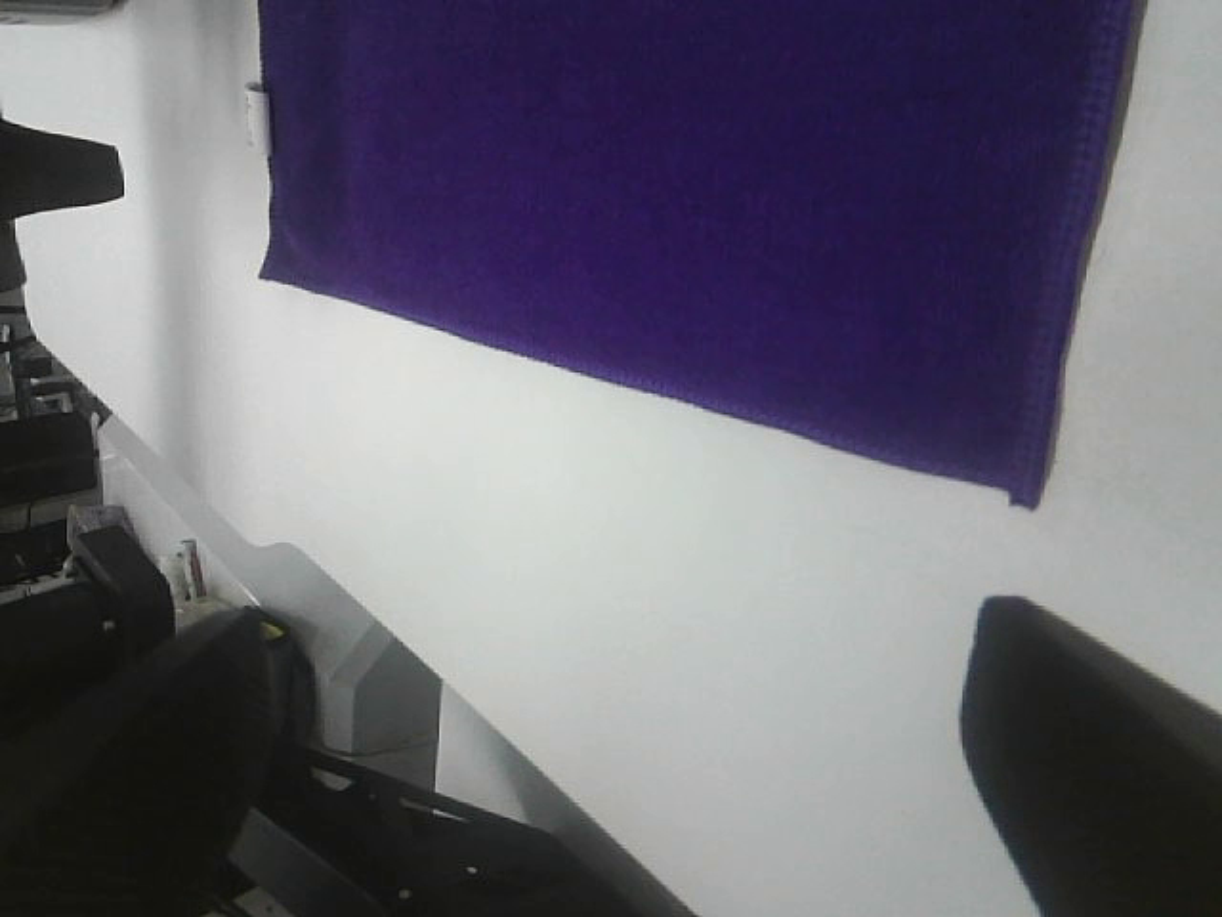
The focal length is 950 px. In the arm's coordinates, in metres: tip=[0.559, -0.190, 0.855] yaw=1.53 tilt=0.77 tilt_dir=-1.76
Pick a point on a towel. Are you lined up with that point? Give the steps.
Towel: pixel (804, 218)
Spot straight below the gripper: (985, 469)
Offset right in the image ≈ -0.048 m
Offset up in the image ≈ 0.050 m
Image right, in the arm's axes = (cos(yaw), sin(yaw)) = (cos(1.53), sin(1.53)) = (0.041, 0.999)
Image up, in the arm's axes = (-sin(yaw), cos(yaw)) = (-0.999, 0.041)
Move = offset right × image right + offset up × image up = -0.048 × (0.041, 0.999) + 0.050 × (-0.999, 0.041) = (-0.052, -0.046) m
New position = tip + move = (0.559, -0.190) + (-0.052, -0.046) = (0.507, -0.236) m
Length of the move = √((-0.052)² + (-0.046)²) = 0.069 m
Lined up (within 0.02 m)? 0.069 ≥ 0.02, so no
